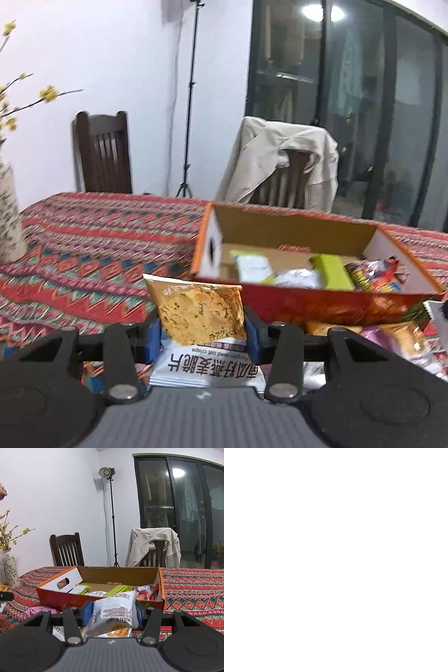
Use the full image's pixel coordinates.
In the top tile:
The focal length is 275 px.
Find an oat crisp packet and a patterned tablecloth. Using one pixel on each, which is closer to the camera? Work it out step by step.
Oat crisp packet: at (202, 319), depth ~ 12.8 cm
Patterned tablecloth: at (89, 253), depth ~ 41.5 cm
Compare the depths: 12.8 < 41.5
Answer: oat crisp packet
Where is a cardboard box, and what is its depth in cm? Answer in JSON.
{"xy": [317, 305], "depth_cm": 25.9}
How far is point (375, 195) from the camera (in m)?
1.975
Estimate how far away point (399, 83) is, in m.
1.569
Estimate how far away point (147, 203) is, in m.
0.640
